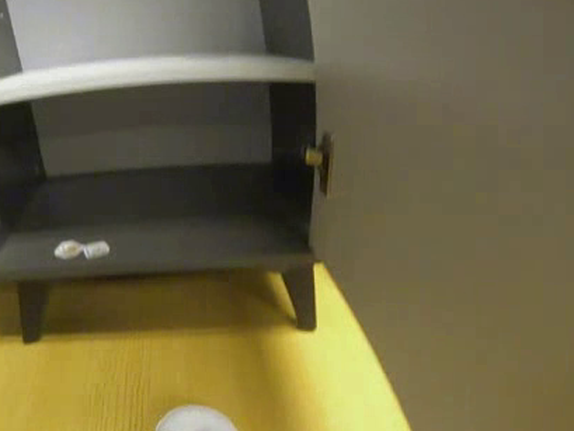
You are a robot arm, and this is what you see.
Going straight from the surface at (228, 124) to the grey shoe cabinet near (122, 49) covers 21.1 centimeters.
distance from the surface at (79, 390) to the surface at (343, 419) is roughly 30.1 centimeters
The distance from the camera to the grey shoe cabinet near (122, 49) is 62.7 centimeters.
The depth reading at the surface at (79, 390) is 42.9 centimeters.
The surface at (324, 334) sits 57.3 centimeters from the camera.
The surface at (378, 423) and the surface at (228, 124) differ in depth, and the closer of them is the surface at (378, 423).
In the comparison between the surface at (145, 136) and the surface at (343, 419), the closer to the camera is the surface at (343, 419).
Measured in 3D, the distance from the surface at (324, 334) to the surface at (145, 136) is 43.7 centimeters.
